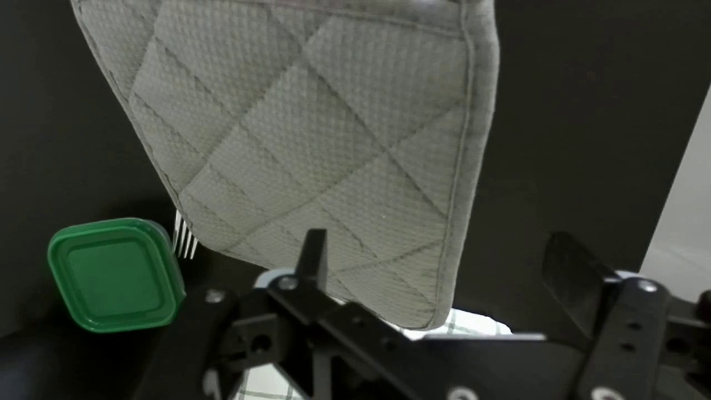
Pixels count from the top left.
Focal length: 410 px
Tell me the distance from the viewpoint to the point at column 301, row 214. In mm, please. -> Its depth is about 213 mm.
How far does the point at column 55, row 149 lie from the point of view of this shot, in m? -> Maybe 0.318 m.
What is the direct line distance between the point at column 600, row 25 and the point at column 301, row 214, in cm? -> 25.1 cm
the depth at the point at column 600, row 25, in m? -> 0.288 m from the camera.
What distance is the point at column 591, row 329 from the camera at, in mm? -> It's about 129 mm away.
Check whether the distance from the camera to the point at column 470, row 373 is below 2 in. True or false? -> False.
